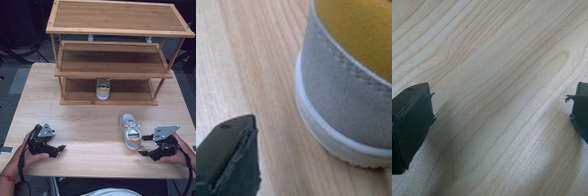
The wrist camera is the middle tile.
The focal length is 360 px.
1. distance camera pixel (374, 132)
11.6 centimeters
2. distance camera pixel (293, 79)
15.2 centimeters
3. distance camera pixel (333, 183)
13.0 centimeters
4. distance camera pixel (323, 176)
13.2 centimeters
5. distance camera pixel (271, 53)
15.9 centimeters
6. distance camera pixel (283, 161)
13.5 centimeters
